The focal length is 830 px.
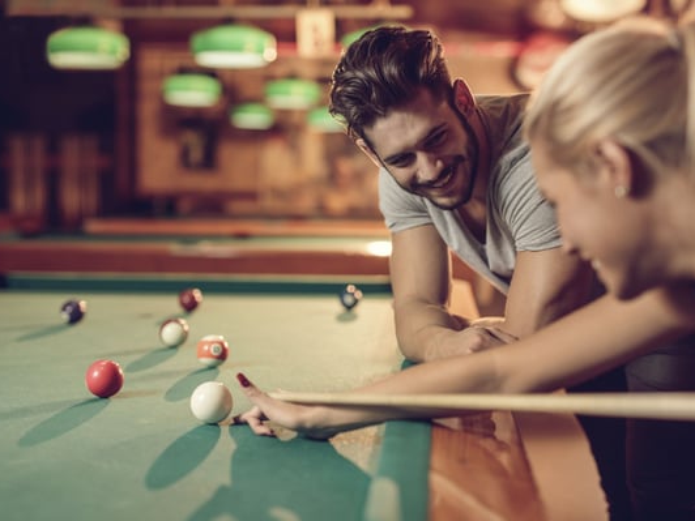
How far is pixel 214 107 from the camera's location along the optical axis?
33.6 feet

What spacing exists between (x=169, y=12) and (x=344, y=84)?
4.75 meters

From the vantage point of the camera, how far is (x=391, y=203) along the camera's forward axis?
2142 mm

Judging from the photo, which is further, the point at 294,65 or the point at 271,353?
the point at 294,65

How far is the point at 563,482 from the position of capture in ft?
11.3

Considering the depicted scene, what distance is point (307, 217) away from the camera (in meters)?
7.53

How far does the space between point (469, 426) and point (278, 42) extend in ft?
29.6

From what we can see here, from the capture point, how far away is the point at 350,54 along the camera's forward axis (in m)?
1.94

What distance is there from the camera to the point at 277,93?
257 inches

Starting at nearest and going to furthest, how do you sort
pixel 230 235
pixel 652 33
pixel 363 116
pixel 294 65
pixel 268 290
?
pixel 652 33
pixel 363 116
pixel 268 290
pixel 230 235
pixel 294 65

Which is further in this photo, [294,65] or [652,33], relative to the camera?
[294,65]

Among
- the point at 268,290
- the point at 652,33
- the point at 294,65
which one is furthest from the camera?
the point at 294,65

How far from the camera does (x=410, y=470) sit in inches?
41.5

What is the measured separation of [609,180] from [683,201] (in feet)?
0.30

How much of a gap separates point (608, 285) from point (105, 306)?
2.10 meters

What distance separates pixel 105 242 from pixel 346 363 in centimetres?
352

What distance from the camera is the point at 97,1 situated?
578 cm

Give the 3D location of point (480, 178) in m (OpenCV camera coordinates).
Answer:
(0.31, -0.19, 1.91)

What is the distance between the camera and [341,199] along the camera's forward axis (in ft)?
33.3

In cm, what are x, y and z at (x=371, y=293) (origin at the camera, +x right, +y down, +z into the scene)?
(9, 13, 319)

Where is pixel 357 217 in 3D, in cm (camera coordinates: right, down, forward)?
(9, -40, 776)

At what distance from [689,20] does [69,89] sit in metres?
10.9
